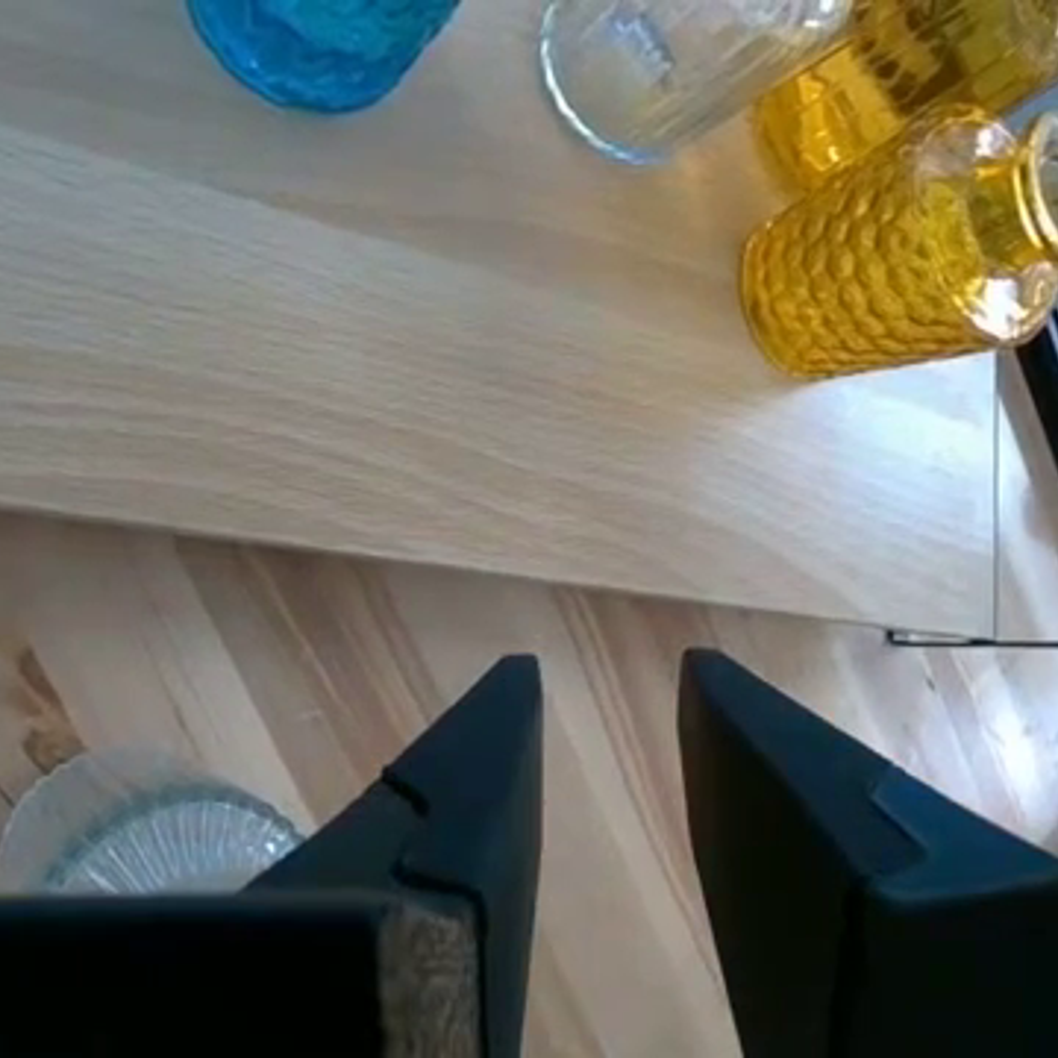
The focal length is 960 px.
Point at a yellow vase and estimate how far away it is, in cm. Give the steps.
Pixel: (906, 268)
Edges: (910, 135), (950, 355)
Apparent size = √((950 − 910)² + (355 − 135)²) = 224 px
Actual size ≈ 6.3 cm
Distance from the camera = focal length × actual size / apparent size = 960 × 6.3 / 224 = 27.0 cm
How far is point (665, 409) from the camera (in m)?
0.30
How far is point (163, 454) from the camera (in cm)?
22.7
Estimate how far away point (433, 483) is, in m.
0.26
